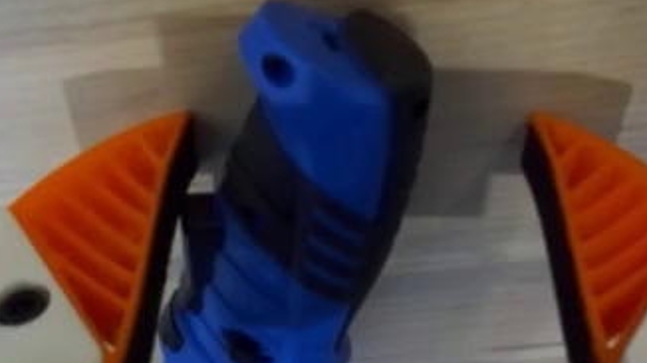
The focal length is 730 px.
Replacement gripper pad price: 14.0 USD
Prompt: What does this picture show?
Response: A blue and black tool-like object lies on a light, wood-look surface between two orange gripper fingers.

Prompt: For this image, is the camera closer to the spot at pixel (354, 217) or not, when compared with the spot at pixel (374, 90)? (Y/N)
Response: N

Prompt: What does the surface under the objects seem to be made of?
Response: It seems to be made of light wood or a wood-look material.

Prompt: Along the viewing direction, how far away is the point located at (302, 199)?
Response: 16.4 centimetres

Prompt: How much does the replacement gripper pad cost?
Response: 14.0 USD

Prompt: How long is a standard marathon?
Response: About 42.2 kilometres

